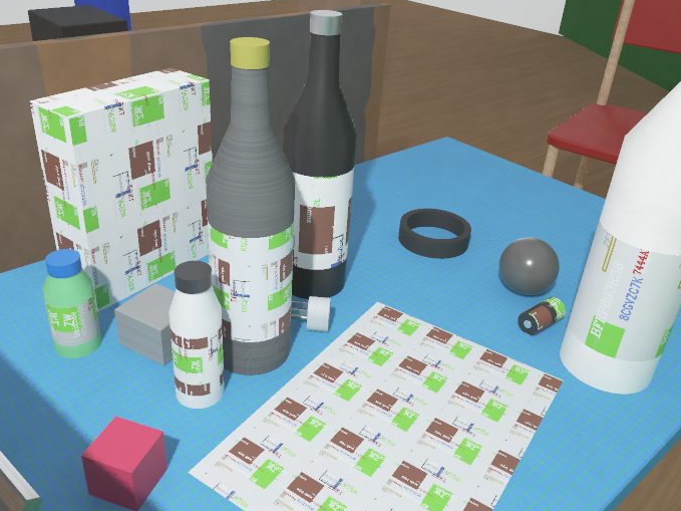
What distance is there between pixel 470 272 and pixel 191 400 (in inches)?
15.20

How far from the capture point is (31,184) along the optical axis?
897 millimetres

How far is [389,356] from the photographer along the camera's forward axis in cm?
64.8

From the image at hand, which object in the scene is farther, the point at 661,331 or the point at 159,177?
the point at 159,177

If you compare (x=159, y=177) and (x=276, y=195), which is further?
(x=159, y=177)

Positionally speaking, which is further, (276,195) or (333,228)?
(333,228)

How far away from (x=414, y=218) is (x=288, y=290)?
0.331 meters

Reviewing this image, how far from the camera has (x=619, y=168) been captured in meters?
0.555

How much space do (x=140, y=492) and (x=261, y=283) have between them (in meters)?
0.189

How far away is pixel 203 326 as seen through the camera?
1.725 feet

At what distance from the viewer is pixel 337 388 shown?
23.80 inches

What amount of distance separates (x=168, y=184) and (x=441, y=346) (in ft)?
1.108

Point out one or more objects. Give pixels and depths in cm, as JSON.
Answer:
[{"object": "bottle", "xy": [651, 233], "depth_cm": 54.1}, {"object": "ball", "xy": [529, 266], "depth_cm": 72.0}, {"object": "cube", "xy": [124, 463], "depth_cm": 46.2}]

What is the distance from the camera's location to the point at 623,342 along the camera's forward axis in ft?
1.957

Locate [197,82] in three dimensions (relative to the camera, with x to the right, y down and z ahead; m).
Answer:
(-0.152, -0.183, 0.675)

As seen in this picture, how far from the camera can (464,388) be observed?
0.617 meters

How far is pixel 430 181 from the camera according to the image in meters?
1.021

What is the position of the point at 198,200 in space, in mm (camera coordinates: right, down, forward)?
(-165, -64, 740)
